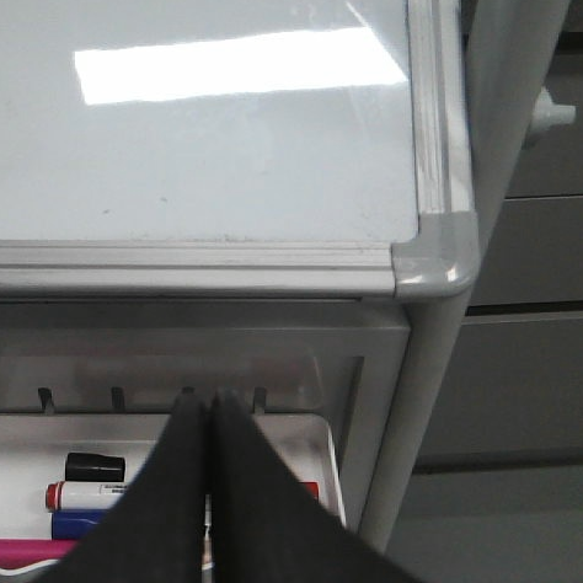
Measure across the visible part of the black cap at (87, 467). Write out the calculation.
Actual size ≈ 3.2 cm
Endpoints: (65, 467), (124, 467)
Size in the image = 124 − 65 = 59 px
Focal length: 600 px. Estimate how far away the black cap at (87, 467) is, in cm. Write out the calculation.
Distance from the camera = focal length × actual size ÷ size in the image = 600 × 3.2 ÷ 59 = 32.5 cm
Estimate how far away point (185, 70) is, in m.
0.239
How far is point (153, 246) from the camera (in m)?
0.223
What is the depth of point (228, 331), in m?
0.282
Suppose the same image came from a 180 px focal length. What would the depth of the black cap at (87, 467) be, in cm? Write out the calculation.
Distance from the camera = focal length × actual size ÷ size in the image = 180 × 3.2 ÷ 59 = 9.8 cm
